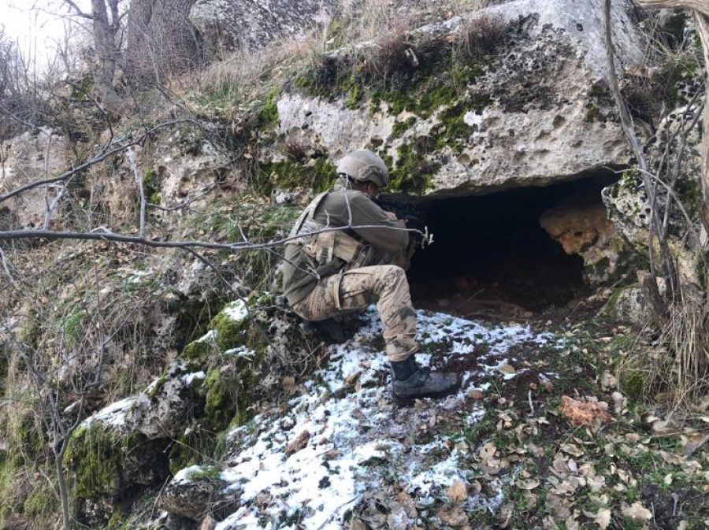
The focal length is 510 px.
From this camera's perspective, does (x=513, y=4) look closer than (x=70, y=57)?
Yes

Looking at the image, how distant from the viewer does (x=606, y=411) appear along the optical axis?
10.3 feet

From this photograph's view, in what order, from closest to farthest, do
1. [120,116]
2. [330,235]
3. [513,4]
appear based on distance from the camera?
[330,235] < [513,4] < [120,116]

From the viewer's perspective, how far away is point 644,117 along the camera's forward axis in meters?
4.21

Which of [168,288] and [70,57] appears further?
[70,57]

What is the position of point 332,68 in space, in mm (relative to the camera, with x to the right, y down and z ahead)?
(-235, -2052, 5379)

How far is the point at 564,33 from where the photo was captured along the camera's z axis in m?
4.28

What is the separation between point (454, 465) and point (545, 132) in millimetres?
2793

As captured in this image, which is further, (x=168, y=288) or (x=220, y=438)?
(x=168, y=288)

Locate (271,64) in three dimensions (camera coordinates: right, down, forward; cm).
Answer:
(-116, -280, 720)

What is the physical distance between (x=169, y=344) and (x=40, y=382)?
1118mm

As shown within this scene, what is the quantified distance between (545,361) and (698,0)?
2.34 m

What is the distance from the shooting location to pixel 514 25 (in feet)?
14.8

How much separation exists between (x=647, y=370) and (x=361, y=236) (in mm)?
2027

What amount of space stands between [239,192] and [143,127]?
2.07 m

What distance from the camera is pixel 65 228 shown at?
6.86m

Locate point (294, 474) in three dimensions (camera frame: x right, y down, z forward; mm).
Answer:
(-375, 1303, 3197)

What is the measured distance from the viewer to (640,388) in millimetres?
3146

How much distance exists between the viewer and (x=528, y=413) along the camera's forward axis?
3.22 meters

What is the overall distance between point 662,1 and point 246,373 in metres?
3.67

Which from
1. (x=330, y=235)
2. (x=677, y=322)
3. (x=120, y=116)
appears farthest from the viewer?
(x=120, y=116)

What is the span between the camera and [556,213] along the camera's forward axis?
5.02m

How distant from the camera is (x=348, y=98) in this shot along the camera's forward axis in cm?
518
